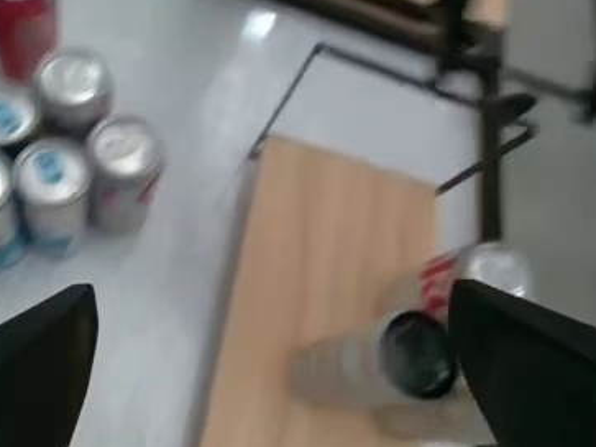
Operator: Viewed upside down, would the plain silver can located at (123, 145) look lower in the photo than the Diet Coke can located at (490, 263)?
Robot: Yes.
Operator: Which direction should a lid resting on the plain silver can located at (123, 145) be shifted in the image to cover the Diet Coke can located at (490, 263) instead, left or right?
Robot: Right.
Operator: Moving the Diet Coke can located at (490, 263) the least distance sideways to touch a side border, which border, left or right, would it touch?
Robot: Right.
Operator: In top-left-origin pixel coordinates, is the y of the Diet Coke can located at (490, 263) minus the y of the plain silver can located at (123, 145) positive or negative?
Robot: Positive.
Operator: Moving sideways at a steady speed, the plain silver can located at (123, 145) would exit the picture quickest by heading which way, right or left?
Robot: Left.
